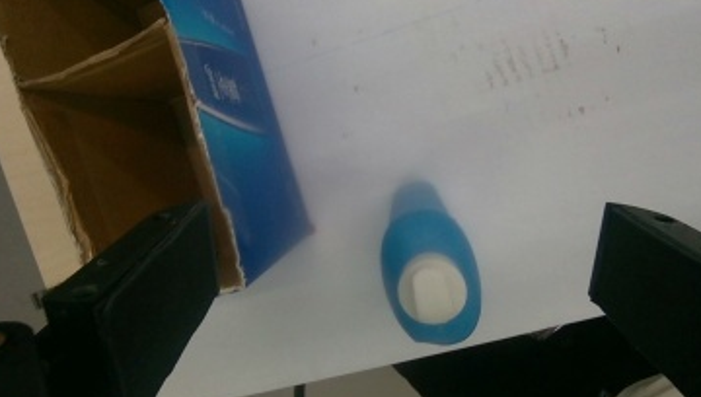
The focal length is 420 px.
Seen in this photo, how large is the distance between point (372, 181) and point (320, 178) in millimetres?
48

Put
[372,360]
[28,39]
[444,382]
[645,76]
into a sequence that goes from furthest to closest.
[444,382] > [372,360] > [645,76] > [28,39]

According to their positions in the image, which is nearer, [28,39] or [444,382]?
[28,39]

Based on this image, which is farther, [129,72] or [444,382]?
[444,382]

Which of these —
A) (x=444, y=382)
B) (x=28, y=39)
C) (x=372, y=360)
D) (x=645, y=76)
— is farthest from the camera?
(x=444, y=382)

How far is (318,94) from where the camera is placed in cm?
38.0

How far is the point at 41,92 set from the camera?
0.249 meters

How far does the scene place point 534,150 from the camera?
14.28 inches

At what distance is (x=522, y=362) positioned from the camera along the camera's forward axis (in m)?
0.600

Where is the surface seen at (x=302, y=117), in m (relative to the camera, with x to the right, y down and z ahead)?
(-0.043, -0.074, 0.384)

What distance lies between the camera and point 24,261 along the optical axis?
119.2 centimetres

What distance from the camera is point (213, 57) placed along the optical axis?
0.888 feet

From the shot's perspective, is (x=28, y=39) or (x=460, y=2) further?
(x=460, y=2)

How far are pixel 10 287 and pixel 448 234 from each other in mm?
1435

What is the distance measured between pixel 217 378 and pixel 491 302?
0.918 ft

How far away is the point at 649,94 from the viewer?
13.62 inches

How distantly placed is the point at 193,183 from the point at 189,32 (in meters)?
0.179

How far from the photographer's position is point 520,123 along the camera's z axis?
361 millimetres

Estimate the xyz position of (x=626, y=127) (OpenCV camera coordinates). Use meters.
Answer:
(0.235, -0.061, 0.351)

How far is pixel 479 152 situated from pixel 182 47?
9.95 inches

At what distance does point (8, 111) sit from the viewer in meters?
0.441

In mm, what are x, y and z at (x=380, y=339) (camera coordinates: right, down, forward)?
(29, 135, 405)

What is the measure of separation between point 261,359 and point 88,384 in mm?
382
